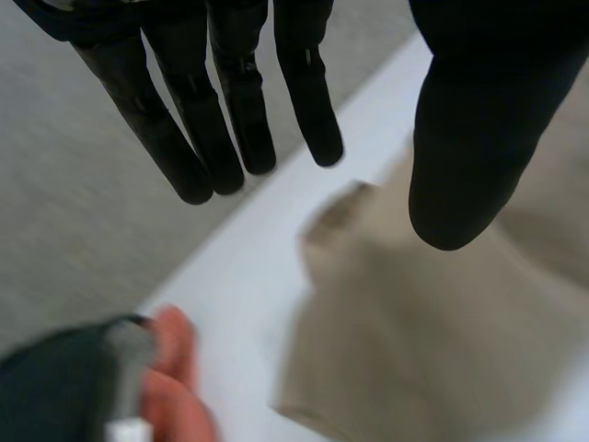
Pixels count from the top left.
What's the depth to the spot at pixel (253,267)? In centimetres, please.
51.5 cm.
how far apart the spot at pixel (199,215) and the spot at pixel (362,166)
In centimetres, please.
33.1 cm.
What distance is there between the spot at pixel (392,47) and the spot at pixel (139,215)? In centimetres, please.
70.2 cm.
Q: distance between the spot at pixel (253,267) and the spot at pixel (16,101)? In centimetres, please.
43.2 cm.
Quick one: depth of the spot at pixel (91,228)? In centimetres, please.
60.9 cm.
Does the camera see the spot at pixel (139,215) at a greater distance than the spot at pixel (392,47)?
No.
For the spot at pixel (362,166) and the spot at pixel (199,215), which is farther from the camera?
The spot at pixel (199,215).
